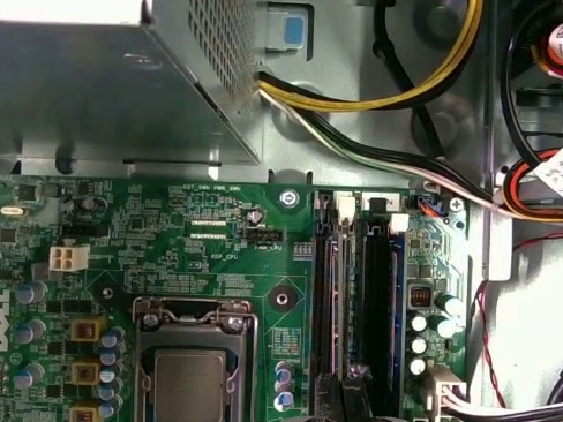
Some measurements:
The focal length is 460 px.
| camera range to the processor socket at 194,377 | 7.6 inches |
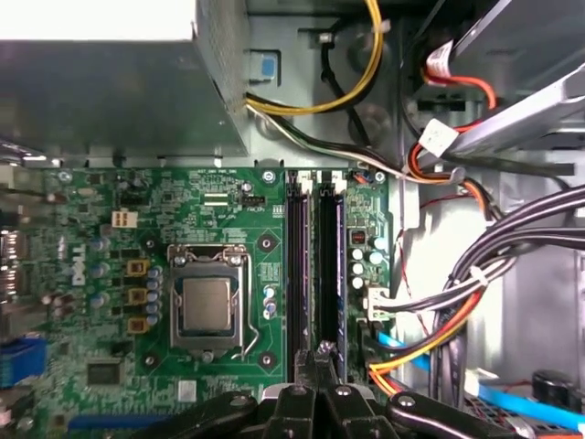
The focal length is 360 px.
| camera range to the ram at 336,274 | 8.8 inches |
